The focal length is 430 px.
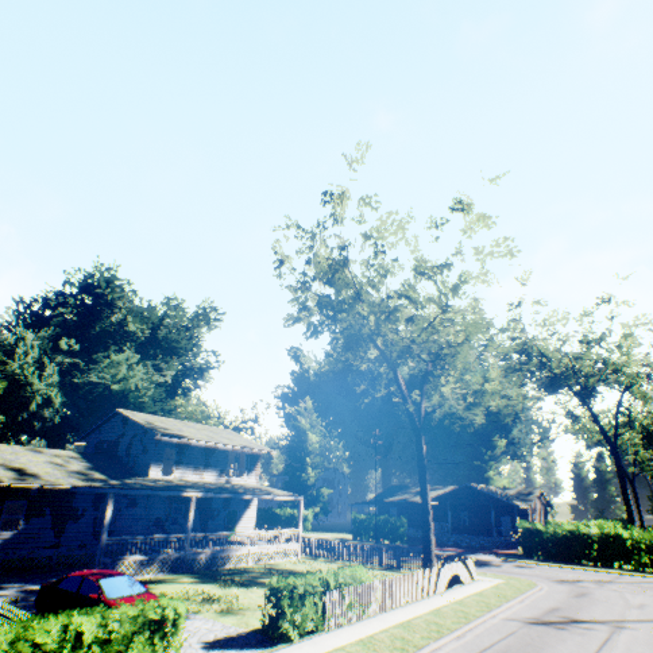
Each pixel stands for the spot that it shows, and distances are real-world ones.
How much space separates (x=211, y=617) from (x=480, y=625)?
10290 millimetres

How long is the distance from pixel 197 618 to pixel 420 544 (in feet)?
119

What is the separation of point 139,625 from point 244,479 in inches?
1026

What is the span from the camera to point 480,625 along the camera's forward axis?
15739 millimetres

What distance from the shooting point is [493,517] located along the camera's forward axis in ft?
151

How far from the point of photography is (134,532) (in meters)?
26.7

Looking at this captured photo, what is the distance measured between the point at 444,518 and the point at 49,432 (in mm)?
46887

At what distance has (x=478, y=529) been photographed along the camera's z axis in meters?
50.9

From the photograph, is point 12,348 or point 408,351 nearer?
point 408,351

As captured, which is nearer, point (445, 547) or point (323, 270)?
point (323, 270)

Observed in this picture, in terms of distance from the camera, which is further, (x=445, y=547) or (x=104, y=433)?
(x=445, y=547)

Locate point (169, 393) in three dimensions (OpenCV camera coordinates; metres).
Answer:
(-17.90, 7.88, 48.80)

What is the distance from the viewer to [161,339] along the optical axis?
164ft

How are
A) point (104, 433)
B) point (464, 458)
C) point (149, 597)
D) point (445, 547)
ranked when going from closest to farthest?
point (149, 597) → point (104, 433) → point (445, 547) → point (464, 458)

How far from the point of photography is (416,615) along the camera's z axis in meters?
16.3

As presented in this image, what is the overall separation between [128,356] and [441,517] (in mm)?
42402

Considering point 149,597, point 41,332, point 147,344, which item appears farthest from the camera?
point 147,344

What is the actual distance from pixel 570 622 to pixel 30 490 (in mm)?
26931

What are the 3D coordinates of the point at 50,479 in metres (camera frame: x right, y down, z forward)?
(-15.21, 8.56, 23.25)

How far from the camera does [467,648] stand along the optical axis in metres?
13.1

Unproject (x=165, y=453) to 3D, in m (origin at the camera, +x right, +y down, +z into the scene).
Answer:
(-11.39, 9.16, 29.91)

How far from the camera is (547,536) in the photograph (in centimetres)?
3664

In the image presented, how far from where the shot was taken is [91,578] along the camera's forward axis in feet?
45.1
